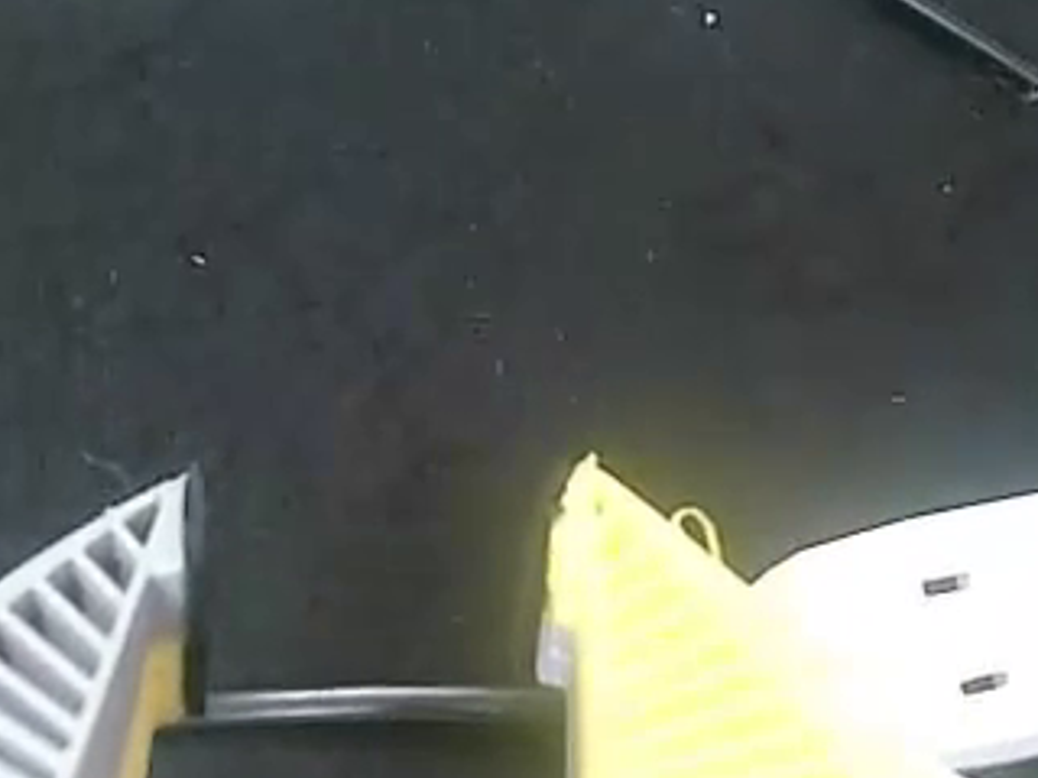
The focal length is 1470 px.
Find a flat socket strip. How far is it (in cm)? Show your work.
Position in the image: (1003, 614)
Endpoints: (966, 507), (1026, 760)
Apparent size = sqrt((1026 - 966)**2 + (760 - 507)**2) = 260 px
Real size ~ 3.0 cm
Distance = focal length * real size / apparent size = 1470 * 3.0 / 260 = 17.0 cm
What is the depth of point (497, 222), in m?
0.214
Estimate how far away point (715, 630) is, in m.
0.098
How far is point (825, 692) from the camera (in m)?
0.091
